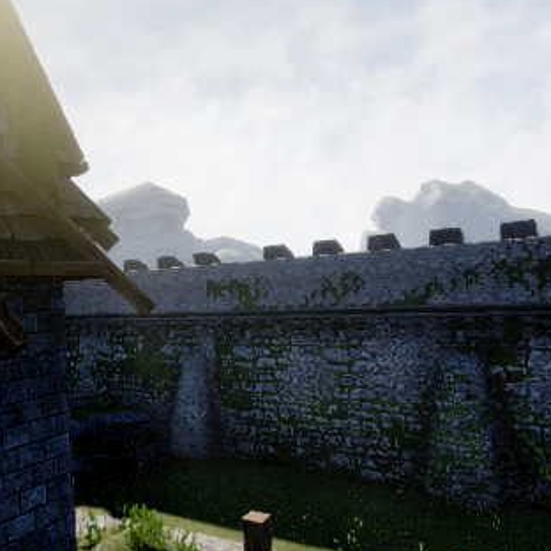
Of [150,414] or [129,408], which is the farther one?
[150,414]

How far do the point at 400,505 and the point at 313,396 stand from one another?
6.63 m

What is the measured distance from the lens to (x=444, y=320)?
25358 mm

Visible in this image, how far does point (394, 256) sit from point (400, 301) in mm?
1927

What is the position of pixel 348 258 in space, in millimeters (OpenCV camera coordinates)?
(3105, -723, 26937)

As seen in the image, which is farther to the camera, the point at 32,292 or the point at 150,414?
the point at 150,414

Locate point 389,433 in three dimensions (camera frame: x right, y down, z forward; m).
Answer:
(4.86, 7.14, 26.69)

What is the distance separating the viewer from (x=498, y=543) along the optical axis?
20.2 meters

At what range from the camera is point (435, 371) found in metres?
25.9

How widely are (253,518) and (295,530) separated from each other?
13.0 m

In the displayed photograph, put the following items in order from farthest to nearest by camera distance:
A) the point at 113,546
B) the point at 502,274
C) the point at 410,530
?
the point at 502,274 > the point at 410,530 > the point at 113,546

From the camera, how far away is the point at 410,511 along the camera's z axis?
22679mm

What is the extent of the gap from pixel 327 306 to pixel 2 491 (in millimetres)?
23620

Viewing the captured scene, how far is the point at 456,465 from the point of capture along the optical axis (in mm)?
23626

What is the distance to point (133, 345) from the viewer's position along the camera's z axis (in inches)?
1308

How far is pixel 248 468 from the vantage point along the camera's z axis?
27.7 metres

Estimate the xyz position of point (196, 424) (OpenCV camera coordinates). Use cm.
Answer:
(-428, 798, 2969)

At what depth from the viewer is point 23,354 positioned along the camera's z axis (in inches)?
176

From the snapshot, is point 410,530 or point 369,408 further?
point 369,408

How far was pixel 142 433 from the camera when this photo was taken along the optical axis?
30.1 metres

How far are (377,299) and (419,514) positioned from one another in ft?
29.2

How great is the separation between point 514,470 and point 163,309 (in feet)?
59.4

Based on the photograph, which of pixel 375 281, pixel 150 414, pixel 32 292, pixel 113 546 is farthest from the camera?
pixel 150 414
